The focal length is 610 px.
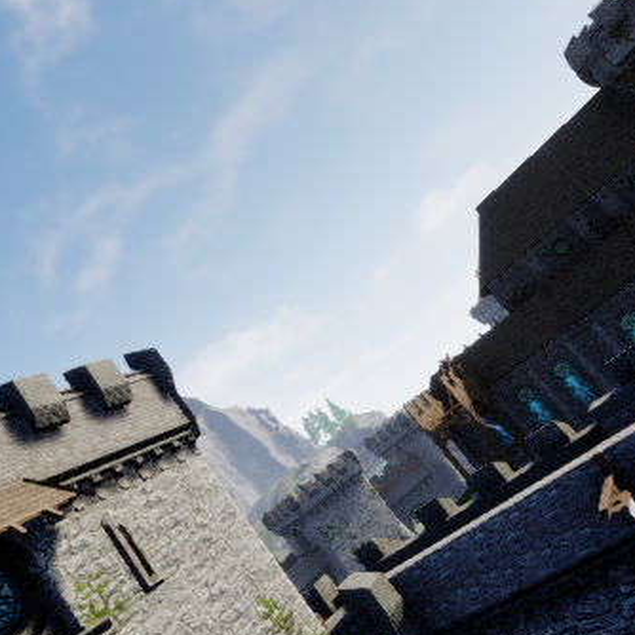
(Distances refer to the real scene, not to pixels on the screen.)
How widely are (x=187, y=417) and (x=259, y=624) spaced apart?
8.10 meters

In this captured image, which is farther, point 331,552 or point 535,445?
point 331,552

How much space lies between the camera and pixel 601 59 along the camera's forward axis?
145ft

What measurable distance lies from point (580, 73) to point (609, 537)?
38.4 metres

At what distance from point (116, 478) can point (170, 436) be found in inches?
126

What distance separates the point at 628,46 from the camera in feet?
143

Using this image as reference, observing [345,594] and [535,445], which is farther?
[535,445]

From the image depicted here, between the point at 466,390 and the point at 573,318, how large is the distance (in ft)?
27.8

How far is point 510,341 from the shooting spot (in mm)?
46307

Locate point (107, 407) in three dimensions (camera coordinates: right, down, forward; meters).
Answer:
(-7.45, 3.25, 20.42)

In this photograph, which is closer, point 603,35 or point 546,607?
point 546,607

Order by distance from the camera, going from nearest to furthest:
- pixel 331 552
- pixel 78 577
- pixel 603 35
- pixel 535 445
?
pixel 78 577, pixel 535 445, pixel 603 35, pixel 331 552

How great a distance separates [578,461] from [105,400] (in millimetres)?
15967

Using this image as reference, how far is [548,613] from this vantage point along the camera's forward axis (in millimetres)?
21654

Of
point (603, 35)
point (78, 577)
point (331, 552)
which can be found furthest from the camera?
point (331, 552)

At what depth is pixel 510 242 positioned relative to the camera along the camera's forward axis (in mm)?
48466

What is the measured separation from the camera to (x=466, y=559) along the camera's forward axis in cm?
2223

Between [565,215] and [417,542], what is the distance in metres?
28.2

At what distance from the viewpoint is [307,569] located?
68335 millimetres

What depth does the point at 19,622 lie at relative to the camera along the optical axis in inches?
583

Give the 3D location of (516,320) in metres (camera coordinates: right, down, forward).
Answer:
(14.02, 0.55, 46.60)

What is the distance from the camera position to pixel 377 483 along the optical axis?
79.0 m

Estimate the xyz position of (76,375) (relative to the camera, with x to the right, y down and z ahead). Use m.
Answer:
(-8.73, 2.16, 20.90)
